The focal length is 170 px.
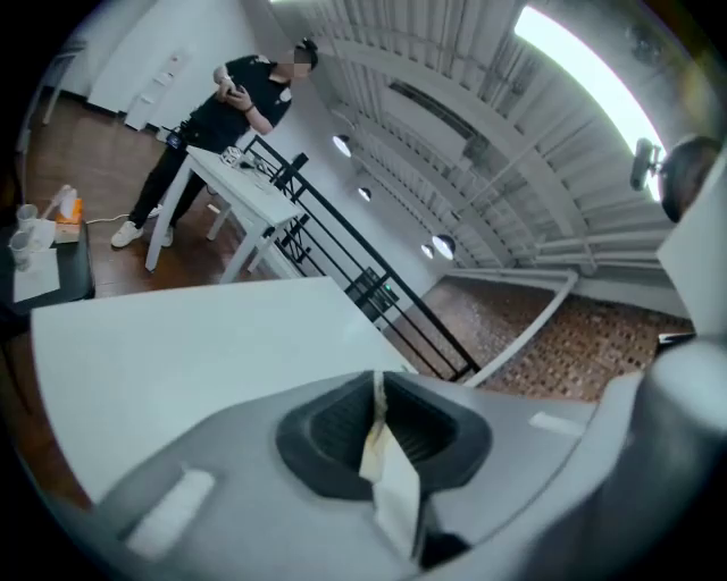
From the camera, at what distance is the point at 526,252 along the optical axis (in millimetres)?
2290

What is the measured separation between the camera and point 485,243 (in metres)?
2.749

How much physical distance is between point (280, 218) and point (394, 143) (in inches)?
126.87

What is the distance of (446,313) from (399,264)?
217.3cm

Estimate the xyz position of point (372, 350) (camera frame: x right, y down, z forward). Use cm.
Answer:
(0.6, 20.9, 54.6)

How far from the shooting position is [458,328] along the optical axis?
2.733 metres

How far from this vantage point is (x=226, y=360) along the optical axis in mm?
186

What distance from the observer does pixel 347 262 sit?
523.5 centimetres

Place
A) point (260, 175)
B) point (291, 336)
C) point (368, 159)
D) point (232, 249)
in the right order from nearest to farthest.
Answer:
point (291, 336) < point (260, 175) < point (232, 249) < point (368, 159)

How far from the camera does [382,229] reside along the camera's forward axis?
493.0cm

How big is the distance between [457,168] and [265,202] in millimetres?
2906

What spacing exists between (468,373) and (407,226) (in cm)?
420.5

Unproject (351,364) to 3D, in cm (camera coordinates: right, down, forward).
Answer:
(-4.6, 19.3, 40.0)

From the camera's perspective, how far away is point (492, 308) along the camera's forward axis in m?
2.401

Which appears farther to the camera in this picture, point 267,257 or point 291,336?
point 267,257

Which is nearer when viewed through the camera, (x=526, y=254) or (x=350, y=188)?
(x=526, y=254)

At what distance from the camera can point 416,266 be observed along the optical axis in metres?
5.005

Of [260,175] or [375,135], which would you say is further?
[375,135]

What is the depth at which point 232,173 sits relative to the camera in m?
0.617

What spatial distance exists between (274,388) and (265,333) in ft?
0.333

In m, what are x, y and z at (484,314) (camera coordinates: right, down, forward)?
(1.847, 0.447, 2.440)

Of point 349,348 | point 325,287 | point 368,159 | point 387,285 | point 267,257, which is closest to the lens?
point 349,348

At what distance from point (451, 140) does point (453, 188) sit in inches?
51.89
